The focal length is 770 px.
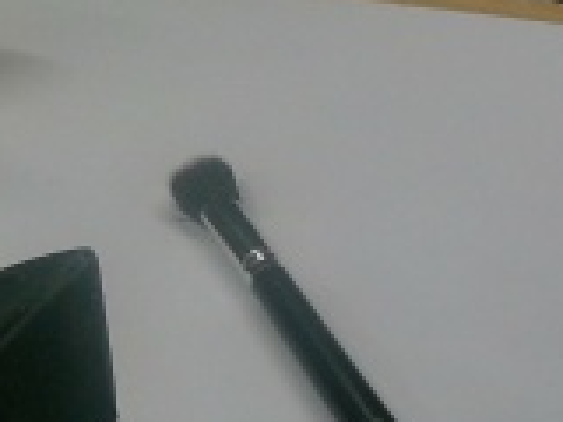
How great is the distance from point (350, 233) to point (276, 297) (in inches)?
2.06

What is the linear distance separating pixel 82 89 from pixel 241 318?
0.685ft

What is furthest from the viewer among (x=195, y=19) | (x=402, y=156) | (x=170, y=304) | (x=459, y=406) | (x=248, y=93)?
(x=195, y=19)

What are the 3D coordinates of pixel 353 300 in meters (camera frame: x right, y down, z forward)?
(0.022, 0.027, 0.230)

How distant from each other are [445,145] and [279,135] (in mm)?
71

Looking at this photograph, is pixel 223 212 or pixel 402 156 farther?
pixel 402 156

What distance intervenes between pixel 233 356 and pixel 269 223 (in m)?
0.07

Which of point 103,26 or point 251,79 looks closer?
point 251,79

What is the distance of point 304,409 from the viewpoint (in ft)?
0.64

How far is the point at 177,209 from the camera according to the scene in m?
0.29

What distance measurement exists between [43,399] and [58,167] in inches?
10.37

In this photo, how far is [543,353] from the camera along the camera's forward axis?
19.8 centimetres

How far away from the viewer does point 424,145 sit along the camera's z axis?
1.008ft

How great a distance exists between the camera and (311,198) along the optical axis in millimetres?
283

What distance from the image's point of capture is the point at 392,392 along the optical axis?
0.641 ft

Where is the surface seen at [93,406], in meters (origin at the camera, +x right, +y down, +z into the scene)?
(-0.020, 0.022, 0.088)

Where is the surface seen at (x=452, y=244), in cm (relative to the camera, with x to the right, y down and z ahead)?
(5.7, 1.1, 24.7)

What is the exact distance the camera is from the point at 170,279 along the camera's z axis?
0.25 m

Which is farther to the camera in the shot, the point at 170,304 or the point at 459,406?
the point at 170,304

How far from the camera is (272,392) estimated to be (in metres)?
0.20

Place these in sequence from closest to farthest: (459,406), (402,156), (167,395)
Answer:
1. (459,406)
2. (167,395)
3. (402,156)

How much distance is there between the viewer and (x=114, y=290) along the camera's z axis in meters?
0.25
